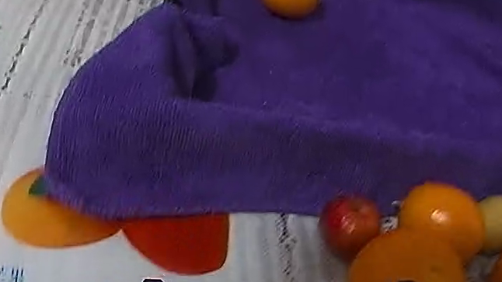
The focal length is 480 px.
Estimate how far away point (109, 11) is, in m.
0.247
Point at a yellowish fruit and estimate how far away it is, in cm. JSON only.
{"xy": [501, 213], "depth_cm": 18.8}
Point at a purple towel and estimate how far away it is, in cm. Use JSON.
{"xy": [164, 125], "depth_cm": 15.5}
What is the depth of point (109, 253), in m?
0.153
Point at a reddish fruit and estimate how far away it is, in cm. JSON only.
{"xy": [350, 220], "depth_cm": 16.9}
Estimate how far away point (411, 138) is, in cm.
17.6
